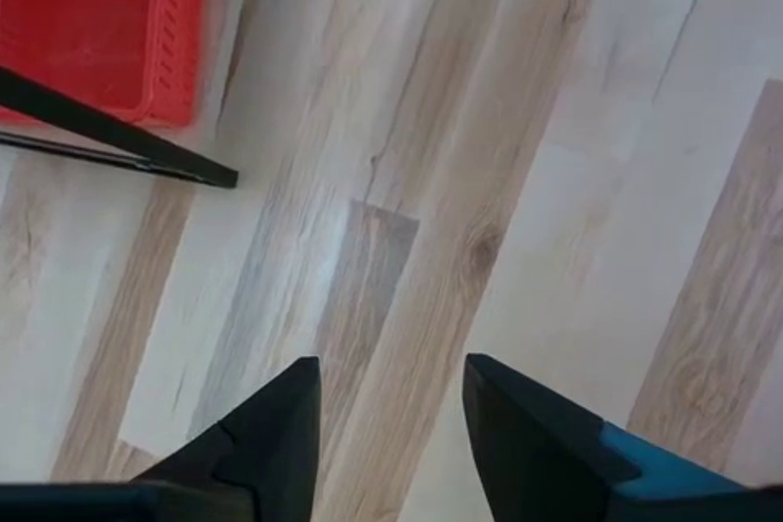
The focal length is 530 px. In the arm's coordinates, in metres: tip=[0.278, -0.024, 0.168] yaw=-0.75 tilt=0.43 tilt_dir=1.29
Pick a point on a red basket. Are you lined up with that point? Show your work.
Red basket: pixel (100, 41)
Where the gripper would land: (431, 335)
Gap right in the picture: about -0.191 m
Gap up in the picture: about 0.172 m
Picture right, in the arm's axes = (cos(yaw), sin(yaw)) = (cos(-0.75), sin(-0.75)) = (0.732, -0.682)
Picture up, in the arm's axes = (-sin(yaw), cos(yaw)) = (0.682, 0.732)
Move = gap right * picture right + gap up * picture up = -0.191 * (0.732, -0.682) + 0.172 * (0.682, 0.732) = (-0.023, 0.256) m
Target = tip + move = (0.278, -0.024) + (-0.023, 0.256) = (0.255, 0.232) m
Distance to move = sqrt((-0.023)^2 + 0.256^2) = 0.257 m
Lined up (within 0.02 m)? 0.257 >= 0.02, so no
